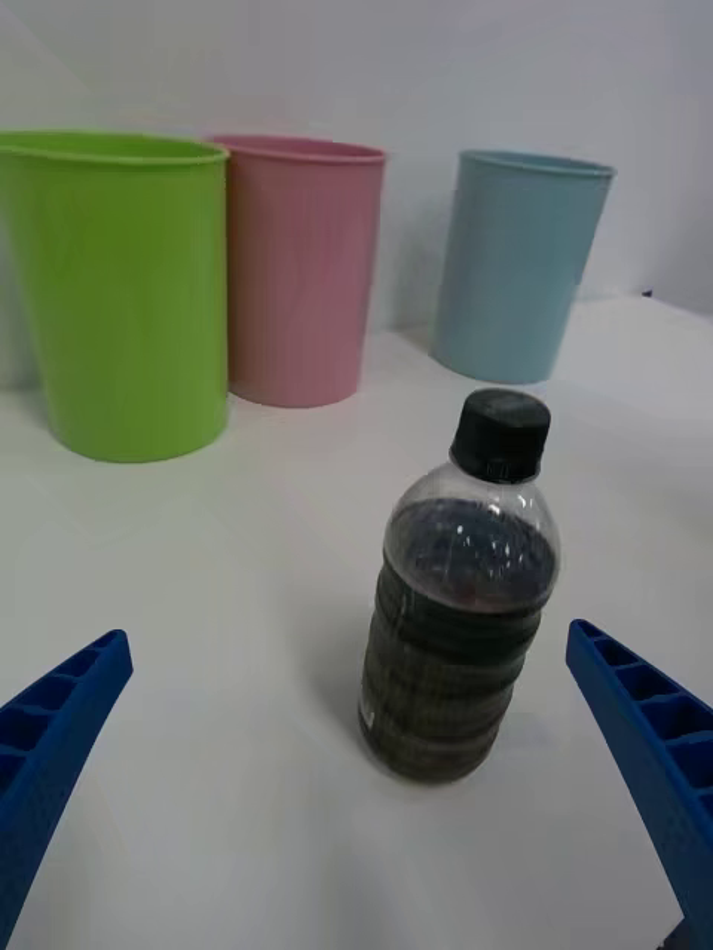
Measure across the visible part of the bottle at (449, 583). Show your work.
True size ~ 6.4 cm
Endpoints: (379, 572), (546, 600)
Apparent size = sqrt((546 - 379)**2 + (600 - 572)**2) = 169 px
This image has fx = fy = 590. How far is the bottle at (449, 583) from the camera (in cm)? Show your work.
Distance from the camera = focal length * true size / apparent size = 590 * 6.4 / 169 = 22.3 cm
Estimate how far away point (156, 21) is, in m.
0.481
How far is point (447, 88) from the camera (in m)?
0.642
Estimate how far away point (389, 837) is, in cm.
24.6
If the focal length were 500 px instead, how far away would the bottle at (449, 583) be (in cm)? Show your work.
Distance from the camera = focal length * true size / apparent size = 500 * 6.4 / 169 = 18.9 cm
